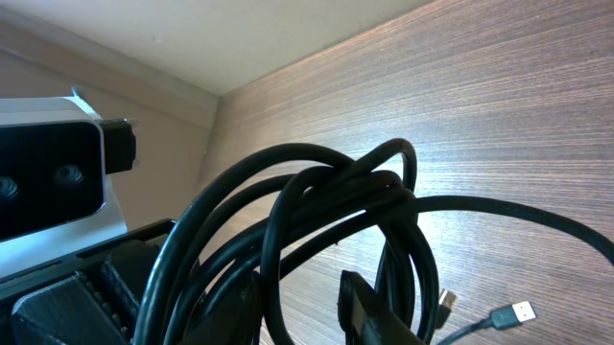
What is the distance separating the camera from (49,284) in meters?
0.109

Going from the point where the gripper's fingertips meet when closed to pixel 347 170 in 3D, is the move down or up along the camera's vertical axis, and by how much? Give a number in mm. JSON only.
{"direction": "up", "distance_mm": 35}

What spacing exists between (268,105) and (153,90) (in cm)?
38.0

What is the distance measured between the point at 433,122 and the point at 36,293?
383 millimetres

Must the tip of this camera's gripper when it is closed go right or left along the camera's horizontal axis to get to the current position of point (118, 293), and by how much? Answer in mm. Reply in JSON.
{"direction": "left", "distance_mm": 67}

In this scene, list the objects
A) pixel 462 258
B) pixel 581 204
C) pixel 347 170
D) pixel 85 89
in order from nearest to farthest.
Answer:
1. pixel 347 170
2. pixel 581 204
3. pixel 462 258
4. pixel 85 89

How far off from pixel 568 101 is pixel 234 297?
0.339 m

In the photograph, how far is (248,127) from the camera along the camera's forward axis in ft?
2.528

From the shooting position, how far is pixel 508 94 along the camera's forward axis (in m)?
0.318

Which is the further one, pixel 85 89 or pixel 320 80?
pixel 85 89

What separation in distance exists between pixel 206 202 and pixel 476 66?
372 millimetres

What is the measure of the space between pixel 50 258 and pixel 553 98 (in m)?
0.385

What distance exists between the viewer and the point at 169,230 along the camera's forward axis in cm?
16.2

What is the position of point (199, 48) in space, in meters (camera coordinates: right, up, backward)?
(-0.240, 0.283, -0.709)

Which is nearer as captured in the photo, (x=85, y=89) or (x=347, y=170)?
(x=347, y=170)

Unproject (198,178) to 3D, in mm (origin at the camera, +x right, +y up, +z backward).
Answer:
(-324, -21, -952)

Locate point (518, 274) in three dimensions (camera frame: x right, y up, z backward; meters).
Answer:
(0.191, -0.091, -0.273)

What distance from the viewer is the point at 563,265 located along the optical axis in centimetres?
25.2

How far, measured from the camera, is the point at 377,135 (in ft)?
1.446

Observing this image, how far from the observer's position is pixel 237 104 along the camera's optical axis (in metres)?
0.859

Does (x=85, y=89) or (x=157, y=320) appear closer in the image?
(x=157, y=320)

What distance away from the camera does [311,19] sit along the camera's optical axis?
0.525 m

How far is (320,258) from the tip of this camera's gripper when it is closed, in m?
0.384

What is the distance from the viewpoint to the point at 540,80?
298 millimetres

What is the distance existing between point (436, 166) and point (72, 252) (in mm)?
344

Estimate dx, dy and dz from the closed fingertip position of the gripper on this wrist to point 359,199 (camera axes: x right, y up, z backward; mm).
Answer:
(18, 26, -3)

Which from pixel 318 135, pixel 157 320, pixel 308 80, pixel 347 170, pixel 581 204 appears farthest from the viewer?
pixel 308 80
